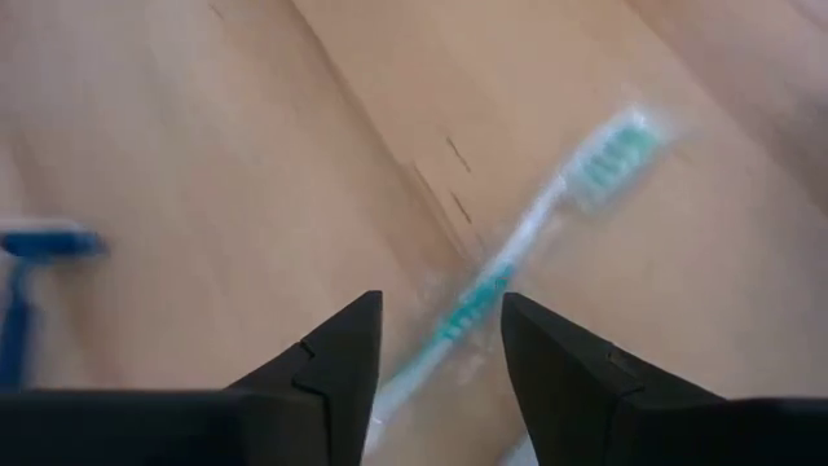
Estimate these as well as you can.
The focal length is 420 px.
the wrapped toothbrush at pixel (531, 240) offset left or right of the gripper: Right 3.1 cm.
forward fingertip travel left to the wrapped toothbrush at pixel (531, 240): 4.1 cm.
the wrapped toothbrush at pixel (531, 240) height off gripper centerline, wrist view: Up 0.3 cm.
